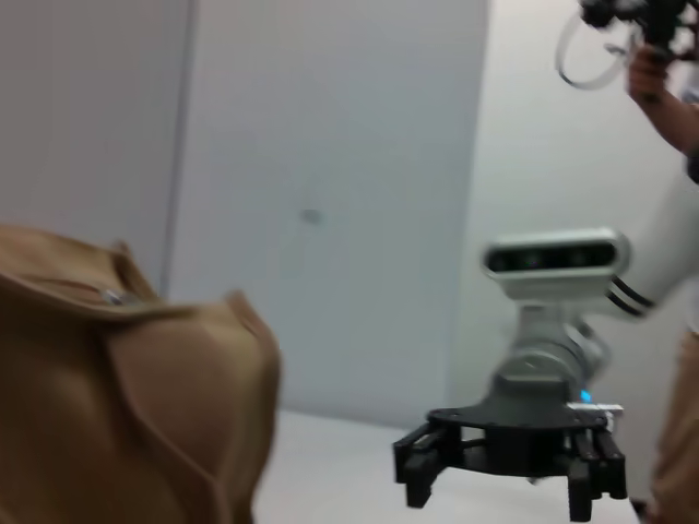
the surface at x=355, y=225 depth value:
86.6 cm
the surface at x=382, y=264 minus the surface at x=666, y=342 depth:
-118.9 cm
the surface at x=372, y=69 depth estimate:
85.5 cm
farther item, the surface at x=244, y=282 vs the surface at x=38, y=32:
The surface at x=244, y=282
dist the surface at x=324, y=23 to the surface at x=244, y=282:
35.5 cm
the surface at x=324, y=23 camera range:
86.4 cm
